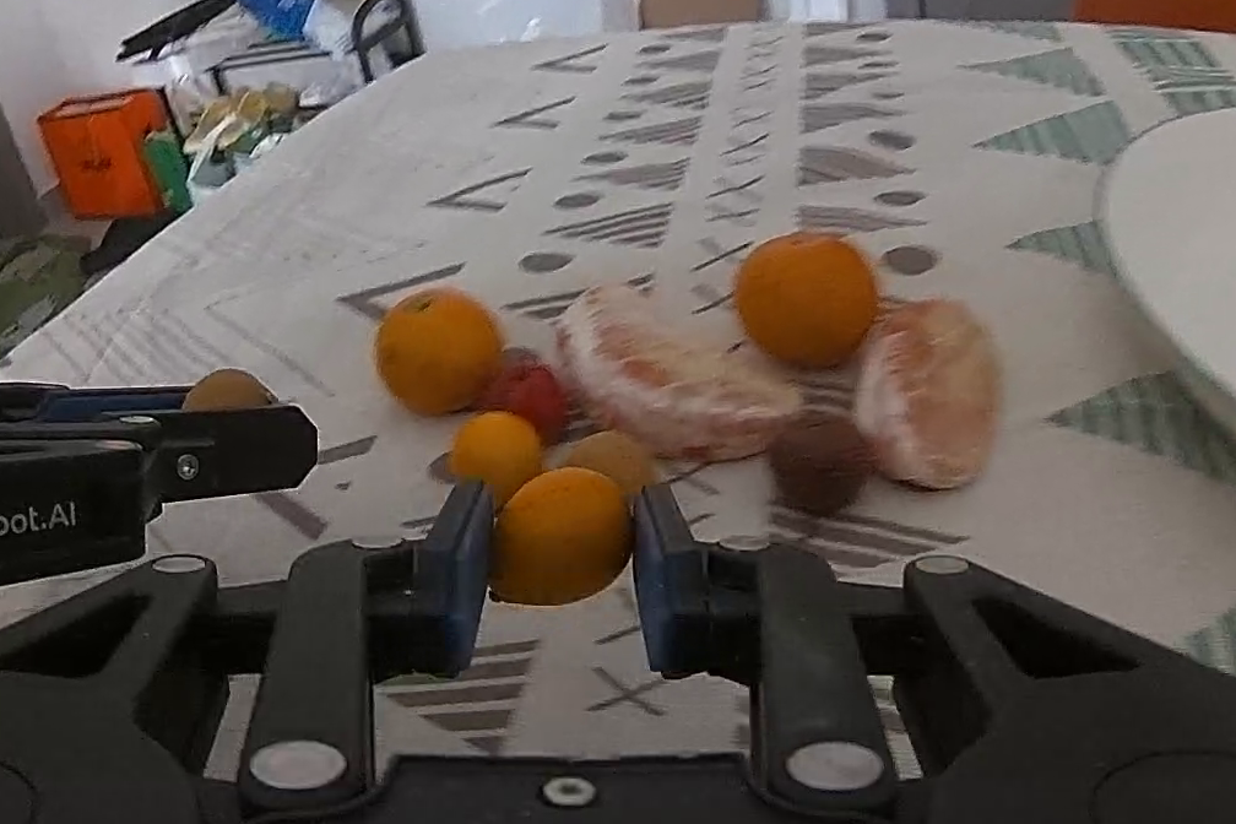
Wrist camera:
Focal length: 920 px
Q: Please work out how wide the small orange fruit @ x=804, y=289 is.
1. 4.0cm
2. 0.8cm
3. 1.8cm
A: 1. 4.0cm
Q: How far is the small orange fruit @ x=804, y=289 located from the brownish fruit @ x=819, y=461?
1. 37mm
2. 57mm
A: 2. 57mm
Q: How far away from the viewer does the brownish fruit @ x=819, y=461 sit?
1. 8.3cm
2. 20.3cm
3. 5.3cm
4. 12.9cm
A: 2. 20.3cm
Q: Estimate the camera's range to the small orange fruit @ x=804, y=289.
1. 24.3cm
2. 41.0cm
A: 1. 24.3cm
